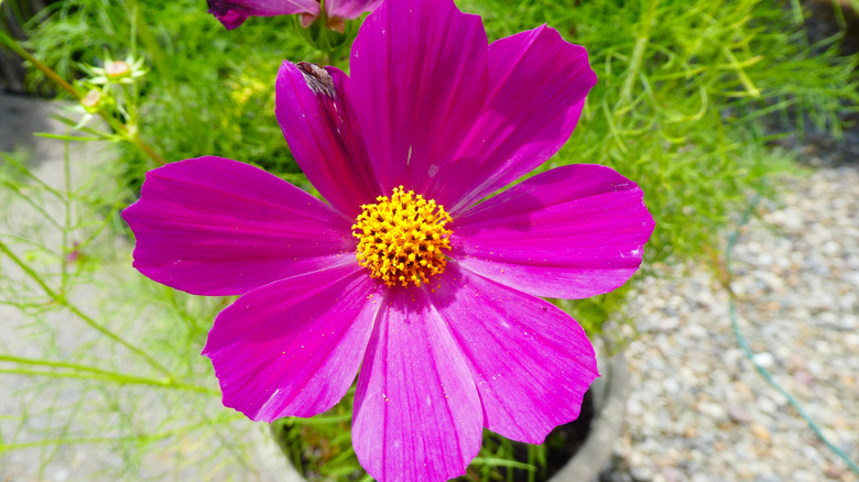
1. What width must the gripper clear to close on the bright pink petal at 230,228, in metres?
about 0.018 metres
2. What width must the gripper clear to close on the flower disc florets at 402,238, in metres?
about 0.015 metres
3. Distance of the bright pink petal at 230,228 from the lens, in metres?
about 0.107 metres
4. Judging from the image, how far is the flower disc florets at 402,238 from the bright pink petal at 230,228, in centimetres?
about 2.6 centimetres
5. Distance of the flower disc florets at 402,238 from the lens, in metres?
about 0.119 metres
